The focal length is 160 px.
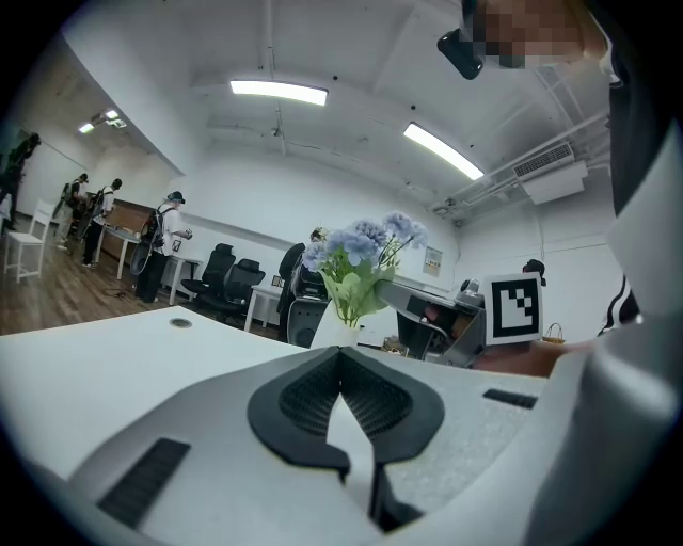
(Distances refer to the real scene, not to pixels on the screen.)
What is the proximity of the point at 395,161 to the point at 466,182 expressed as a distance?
1.342 metres

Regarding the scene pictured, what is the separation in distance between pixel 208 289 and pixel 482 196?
15.232 feet

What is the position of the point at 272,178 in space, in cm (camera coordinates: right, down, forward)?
(-118.7, -162.7, 248.3)

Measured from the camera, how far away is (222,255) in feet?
7.497

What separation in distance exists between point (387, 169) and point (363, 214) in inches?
38.62

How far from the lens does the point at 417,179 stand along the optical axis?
258.7cm

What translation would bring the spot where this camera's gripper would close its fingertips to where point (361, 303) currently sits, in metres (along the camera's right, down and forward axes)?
(0.020, -0.010, 0.101)

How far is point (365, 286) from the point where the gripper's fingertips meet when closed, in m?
0.106

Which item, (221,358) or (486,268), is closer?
(221,358)

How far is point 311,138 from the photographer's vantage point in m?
2.251

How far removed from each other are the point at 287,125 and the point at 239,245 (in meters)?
2.164

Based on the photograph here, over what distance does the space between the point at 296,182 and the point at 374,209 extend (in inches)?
57.67

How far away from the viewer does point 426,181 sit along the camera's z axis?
8.410 ft

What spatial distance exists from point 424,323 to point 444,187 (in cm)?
341.6

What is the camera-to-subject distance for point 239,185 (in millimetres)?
2369

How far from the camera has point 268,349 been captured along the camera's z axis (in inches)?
16.89

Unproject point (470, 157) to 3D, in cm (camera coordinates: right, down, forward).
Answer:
(200.3, -176.5, 177.7)

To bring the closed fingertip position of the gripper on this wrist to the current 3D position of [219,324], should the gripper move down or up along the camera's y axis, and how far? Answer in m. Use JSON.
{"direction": "down", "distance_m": 0.127}

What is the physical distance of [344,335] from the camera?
21.3 centimetres

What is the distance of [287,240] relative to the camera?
2531mm

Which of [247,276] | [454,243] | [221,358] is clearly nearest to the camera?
[221,358]

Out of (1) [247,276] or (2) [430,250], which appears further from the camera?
(2) [430,250]

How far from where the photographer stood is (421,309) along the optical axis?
16.0 centimetres

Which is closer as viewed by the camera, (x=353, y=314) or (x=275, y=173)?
(x=353, y=314)

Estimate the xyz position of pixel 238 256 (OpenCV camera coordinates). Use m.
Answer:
(-1.689, -0.244, 2.415)

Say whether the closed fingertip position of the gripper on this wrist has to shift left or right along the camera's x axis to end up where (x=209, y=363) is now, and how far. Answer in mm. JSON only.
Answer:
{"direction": "left", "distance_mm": 284}

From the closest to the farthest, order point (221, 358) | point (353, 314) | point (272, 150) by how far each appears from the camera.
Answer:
1. point (353, 314)
2. point (221, 358)
3. point (272, 150)
